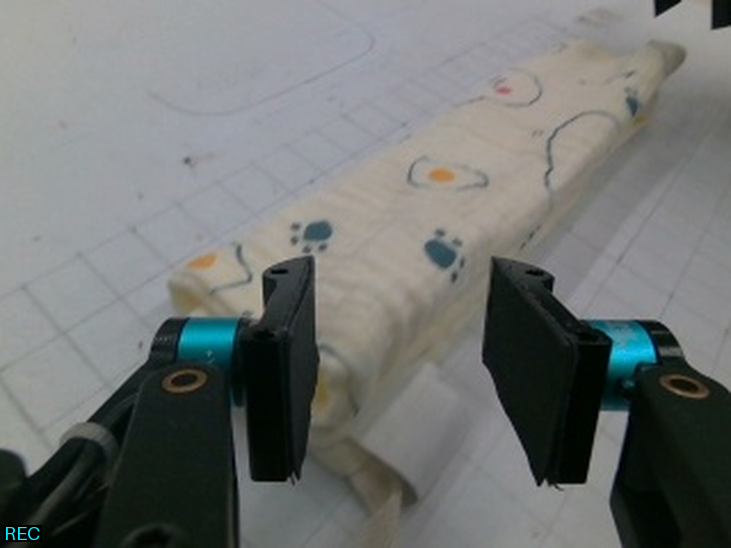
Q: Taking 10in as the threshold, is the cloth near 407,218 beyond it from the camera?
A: No
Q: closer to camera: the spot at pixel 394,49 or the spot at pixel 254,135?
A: Of the spot at pixel 394,49 and the spot at pixel 254,135, the camera is closer to the spot at pixel 254,135.
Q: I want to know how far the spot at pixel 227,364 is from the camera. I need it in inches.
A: From the lens, the spot at pixel 227,364 is about 3.1in away.
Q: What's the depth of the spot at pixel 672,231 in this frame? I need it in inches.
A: The spot at pixel 672,231 appears at a camera distance of 9.3in.
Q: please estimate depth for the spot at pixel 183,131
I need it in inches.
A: In this image, the depth of the spot at pixel 183,131 is roughly 8.6in.
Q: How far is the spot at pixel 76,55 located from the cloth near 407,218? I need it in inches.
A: The distance from the spot at pixel 76,55 to the cloth near 407,218 is 7.6in.
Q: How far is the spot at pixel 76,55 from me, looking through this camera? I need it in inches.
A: The range from the camera to the spot at pixel 76,55 is 9.5in.
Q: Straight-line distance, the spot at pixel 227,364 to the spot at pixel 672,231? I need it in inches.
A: The spot at pixel 227,364 and the spot at pixel 672,231 sit about 9.2in from each other.
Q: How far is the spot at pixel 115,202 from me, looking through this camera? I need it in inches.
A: The spot at pixel 115,202 sits 7.3in from the camera.
